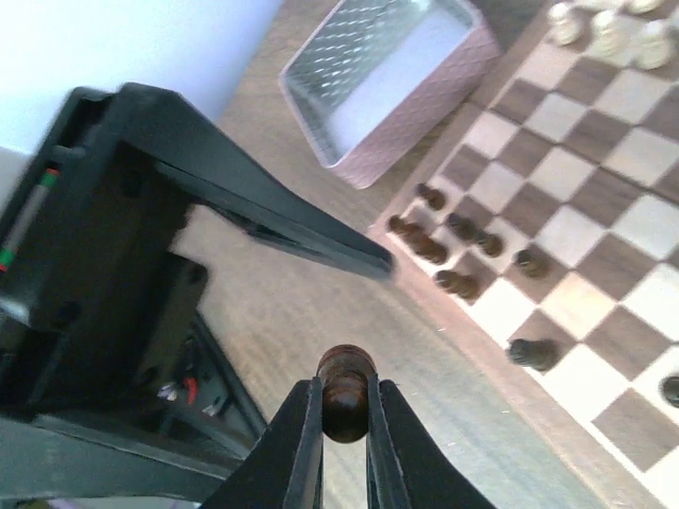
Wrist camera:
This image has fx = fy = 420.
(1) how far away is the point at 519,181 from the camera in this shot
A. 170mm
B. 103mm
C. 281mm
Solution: C.
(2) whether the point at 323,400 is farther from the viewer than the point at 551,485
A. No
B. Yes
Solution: A.
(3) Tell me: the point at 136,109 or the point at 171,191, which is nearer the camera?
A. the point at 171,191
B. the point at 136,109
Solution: B.
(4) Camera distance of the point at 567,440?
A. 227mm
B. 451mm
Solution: A.
